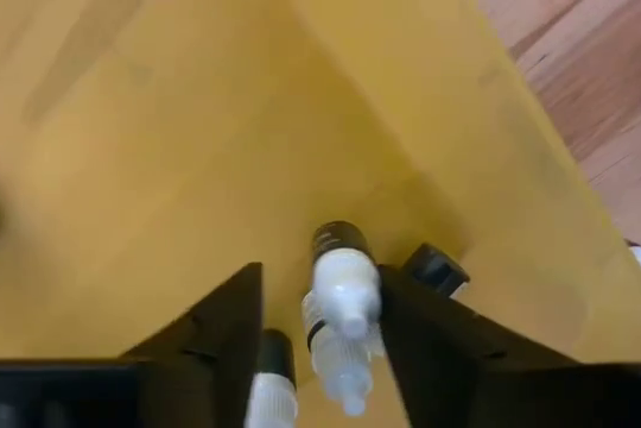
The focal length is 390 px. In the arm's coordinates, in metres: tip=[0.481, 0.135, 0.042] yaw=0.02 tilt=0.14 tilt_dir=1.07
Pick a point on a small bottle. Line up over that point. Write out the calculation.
Small bottle: at (344, 272)
Going straight down, the gripper lands at: (327, 284)
Error right in the picture ≈ 0.002 m
Error up in the picture ≈ 0.009 m
Picture right, in the arm's axes = (cos(yaw), sin(yaw)) = (cos(0.02), sin(0.02)) = (1.000, 0.020)
Picture up, in the arm's axes = (-sin(yaw), cos(yaw)) = (-0.020, 1.000)
Move = error right × picture right + error up × picture up = 0.002 × (1.000, 0.020) + 0.009 × (-0.020, 1.000) = (0.002, 0.009) m
New position = tip + move = (0.481, 0.135) + (0.002, 0.009) = (0.483, 0.144) m
Length of the move = √(0.002² + 0.009²) = 0.009 m
Already lined up (within 0.02 m)? 0.009 < 0.02, so yes
